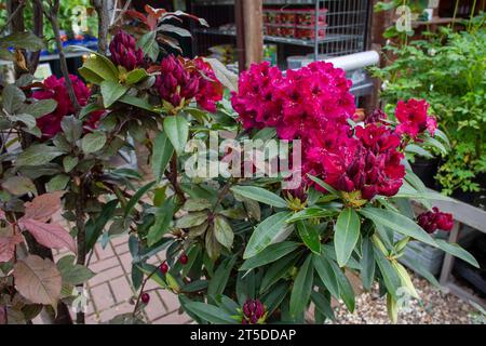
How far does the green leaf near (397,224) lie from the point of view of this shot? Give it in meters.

0.858 m, roughly.

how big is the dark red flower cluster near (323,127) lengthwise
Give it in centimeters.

It comes to about 32.3 cm.

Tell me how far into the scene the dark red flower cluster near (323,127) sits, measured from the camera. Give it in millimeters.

Maybe 932 mm.

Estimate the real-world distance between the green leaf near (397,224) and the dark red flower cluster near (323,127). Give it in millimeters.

Estimated: 204 mm.

